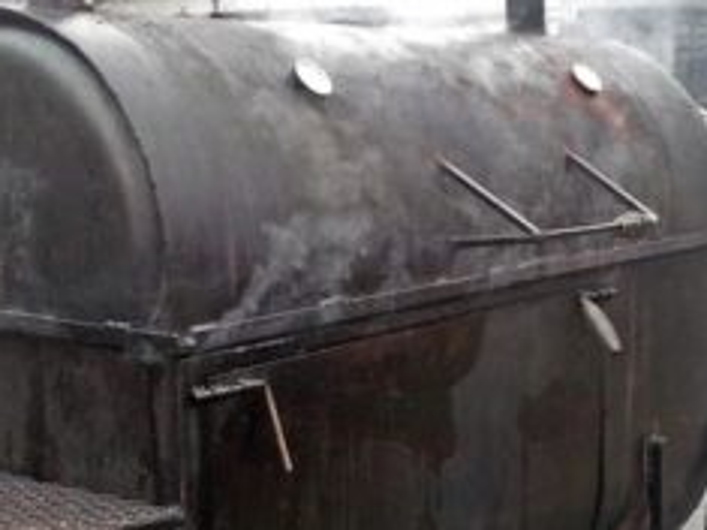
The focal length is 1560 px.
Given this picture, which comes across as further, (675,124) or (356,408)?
(675,124)

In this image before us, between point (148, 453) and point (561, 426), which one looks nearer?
point (148, 453)

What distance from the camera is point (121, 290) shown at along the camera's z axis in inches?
86.6

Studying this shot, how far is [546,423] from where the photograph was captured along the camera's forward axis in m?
2.93

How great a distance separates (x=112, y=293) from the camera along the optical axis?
2.21m

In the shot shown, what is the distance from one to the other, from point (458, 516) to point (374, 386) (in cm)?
36

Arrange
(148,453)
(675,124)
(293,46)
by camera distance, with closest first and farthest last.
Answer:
1. (148,453)
2. (293,46)
3. (675,124)

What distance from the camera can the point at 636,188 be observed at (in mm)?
3183

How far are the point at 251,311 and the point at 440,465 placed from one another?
0.59 m

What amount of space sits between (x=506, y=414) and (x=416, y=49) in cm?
68

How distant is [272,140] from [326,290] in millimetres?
241

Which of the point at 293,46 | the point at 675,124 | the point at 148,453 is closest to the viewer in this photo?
the point at 148,453

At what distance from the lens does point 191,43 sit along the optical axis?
2415 mm

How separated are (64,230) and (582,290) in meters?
1.11

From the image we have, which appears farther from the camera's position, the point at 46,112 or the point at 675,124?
the point at 675,124

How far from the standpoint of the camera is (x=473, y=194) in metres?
2.72

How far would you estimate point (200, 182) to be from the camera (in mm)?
2222

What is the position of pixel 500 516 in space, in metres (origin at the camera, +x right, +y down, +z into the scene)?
(0.27, 0.46, 2.84)

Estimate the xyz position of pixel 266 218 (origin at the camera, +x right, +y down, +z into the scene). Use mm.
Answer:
(-127, -67, 2298)

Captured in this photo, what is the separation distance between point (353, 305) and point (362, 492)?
32 cm

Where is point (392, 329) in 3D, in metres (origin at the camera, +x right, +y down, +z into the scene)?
(0.06, 0.10, 2.53)

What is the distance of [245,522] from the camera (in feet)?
7.54

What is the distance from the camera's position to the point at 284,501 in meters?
2.36
